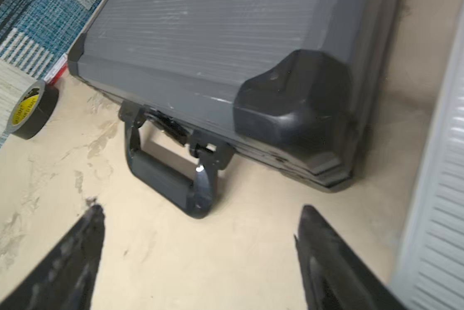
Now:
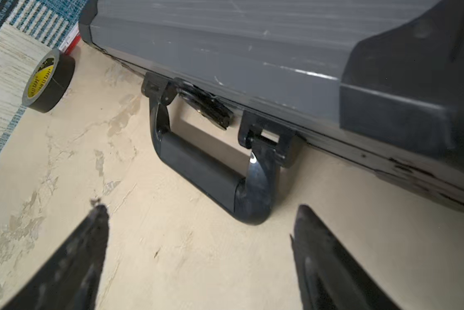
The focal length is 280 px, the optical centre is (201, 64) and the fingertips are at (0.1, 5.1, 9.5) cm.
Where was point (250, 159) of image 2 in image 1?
[197, 166]
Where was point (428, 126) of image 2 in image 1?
[270, 128]
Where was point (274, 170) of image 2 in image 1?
[213, 173]
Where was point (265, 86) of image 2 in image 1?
[197, 108]
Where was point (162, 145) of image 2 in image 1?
[133, 161]
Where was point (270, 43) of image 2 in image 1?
[200, 80]
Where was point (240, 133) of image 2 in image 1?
[190, 145]
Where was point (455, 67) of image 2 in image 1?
[281, 96]
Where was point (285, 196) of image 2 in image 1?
[223, 194]
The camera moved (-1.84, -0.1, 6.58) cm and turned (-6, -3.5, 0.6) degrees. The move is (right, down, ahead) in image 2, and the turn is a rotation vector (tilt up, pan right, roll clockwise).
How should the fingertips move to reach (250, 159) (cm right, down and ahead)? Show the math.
Match in image 1: (197, 166)
Lens distortion: small
Corrected for the turn = (197, 166) rotated by (6, 3.5, -0.6) degrees = (215, 134)
Disparity in x = 215 - 250 = -35 px
Pixels from centre = 215 - 201 = 14 px
Depth = (focal length * move right - pixels from centre * move ahead) / disparity = (280 * (-1.84) - 14 * 6.58) / (-35) = (-515.2 - 92.12) / (-35) = -607.32 / (-35) = 17.4 cm
Right of the camera: about 3.0 cm
Down from the camera: about 5.4 cm
Offset = (right, down, depth) - fingertips = (3.0, 5.4, 17.4) - (0.1, 5.1, 9.5) = (2.9, 0.3, 7.9) cm
Between the fingers? no
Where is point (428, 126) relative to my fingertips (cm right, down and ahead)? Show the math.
Match in image 1: (270, 128)
Lens distortion: small
Corrected for the turn = (270, 128) rotated by (6, 3.5, -0.6) degrees = (288, 98)
Disparity in x = 288 - 428 = -140 px
Pixels from centre = 288 - 201 = 87 px
Depth = (focal length * move right - pixels from centre * move ahead) / disparity = (280 * (-1.84) - 87 * 6.58) / (-140) = (-515.2 - 572.46) / (-140) = -1087.66 / (-140) = 7.8 cm
Right of the camera = (x - centre x) * depth / focal length = (428 - 201) * 7.8 / 280 = 6.3 cm
Down from the camera = (y - centre y) * depth / focal length = (126 - 64) * 7.8 / 280 = 1.7 cm
Offset = (right, down, depth) - fingertips = (6.3, 1.7, 7.8) - (0.1, 5.1, 9.5) = (6.2, -3.4, -1.7) cm
Between the fingers? no
